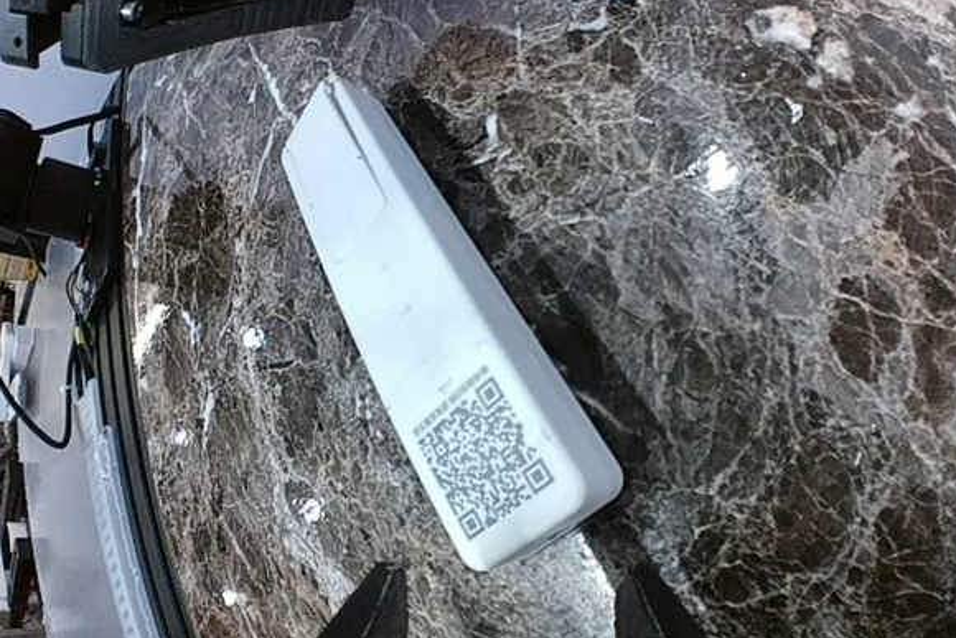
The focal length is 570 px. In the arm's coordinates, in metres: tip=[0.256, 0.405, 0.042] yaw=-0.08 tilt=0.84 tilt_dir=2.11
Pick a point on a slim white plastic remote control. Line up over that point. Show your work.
Slim white plastic remote control: pixel (511, 462)
Spot straight below the gripper: (585, 556)
Gap right in the image ~ -0.006 m
Gap up in the image ~ 0.024 m
Image right, in the arm's axes = (cos(yaw), sin(yaw)) = (cos(-0.08), sin(-0.08)) = (0.997, -0.080)
Image up, in the arm's axes = (-sin(yaw), cos(yaw)) = (0.080, 0.997)
Move = gap right * image right + gap up * image up = -0.006 * (0.997, -0.080) + 0.024 * (0.080, 0.997) = (-0.004, 0.024) m
Goal = tip + move = (0.256, 0.405) + (-0.004, 0.024) = (0.252, 0.429) m
Distance to move = sqrt((-0.004)**2 + 0.024**2) = 0.024 m
Lined up before moving (within 0.02 m)? 0.024 >= 0.02, so no
